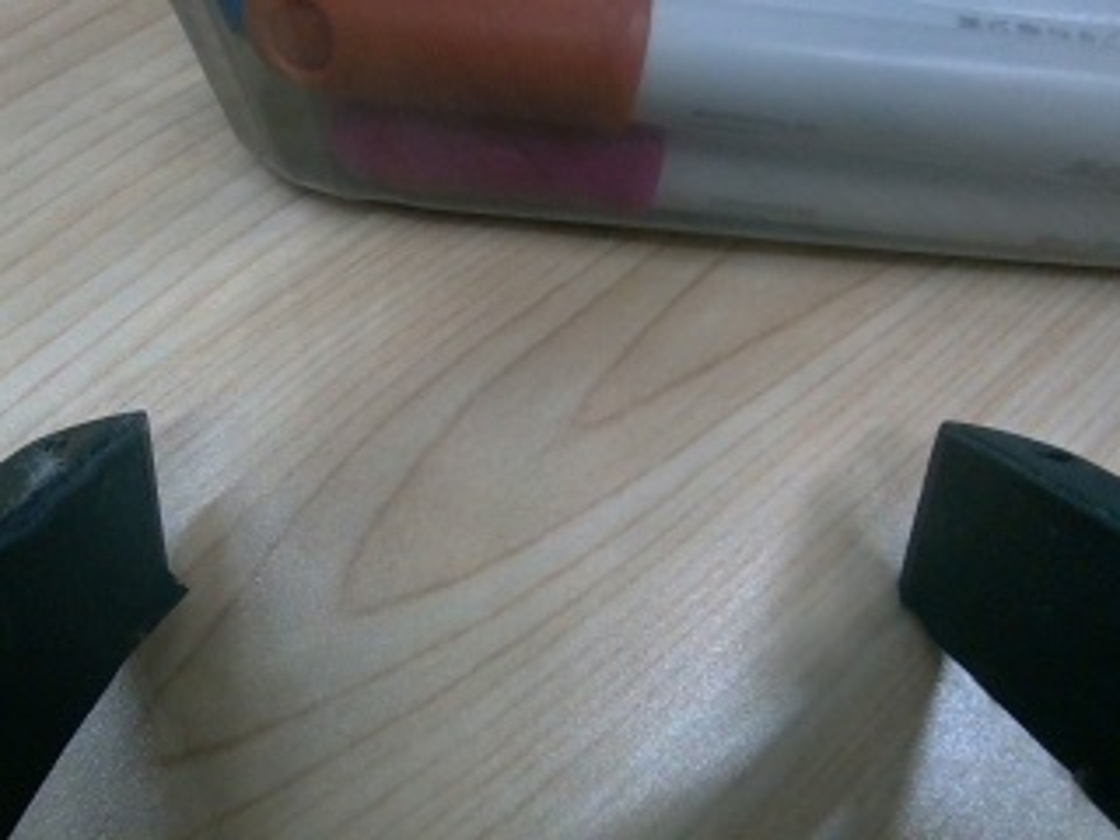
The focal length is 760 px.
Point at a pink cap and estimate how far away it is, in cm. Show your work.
Position in the image: (428, 155)
Opposite edges: (335, 148), (659, 174)
Apparent size = √((659 − 335)² + (174 − 148)²) = 325 px
True size ≈ 4.6 cm
Depth = focal length × true size / apparent size = 760 × 4.6 / 325 = 10.8 cm
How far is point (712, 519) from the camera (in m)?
0.10
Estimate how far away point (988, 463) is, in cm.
7.4
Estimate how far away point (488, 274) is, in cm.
11.8
